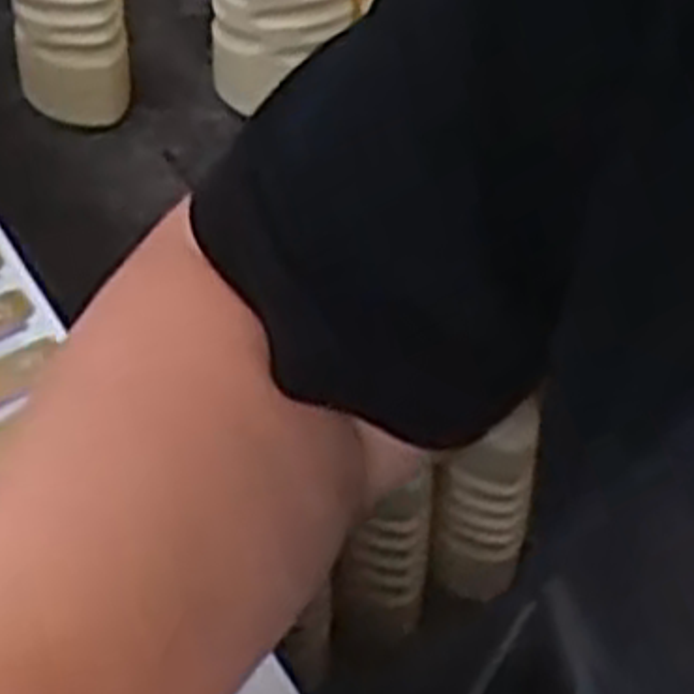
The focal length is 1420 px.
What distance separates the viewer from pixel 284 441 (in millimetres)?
328

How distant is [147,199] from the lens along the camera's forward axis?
1.07 m

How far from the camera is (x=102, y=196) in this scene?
1.06m

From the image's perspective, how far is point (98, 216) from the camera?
3.457ft

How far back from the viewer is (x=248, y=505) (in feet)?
1.03

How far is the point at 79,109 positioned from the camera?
3.371 ft

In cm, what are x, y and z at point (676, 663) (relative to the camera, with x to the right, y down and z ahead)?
(6.5, 6.2, 29.5)

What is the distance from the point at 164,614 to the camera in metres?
0.28

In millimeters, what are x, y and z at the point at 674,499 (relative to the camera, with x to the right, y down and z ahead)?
(64, 30, 292)

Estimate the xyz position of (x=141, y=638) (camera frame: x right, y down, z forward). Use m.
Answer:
(-0.040, 0.057, 0.277)

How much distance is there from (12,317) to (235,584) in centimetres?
25.9

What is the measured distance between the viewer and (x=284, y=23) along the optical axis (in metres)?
0.99

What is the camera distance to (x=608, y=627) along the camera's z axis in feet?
1.03
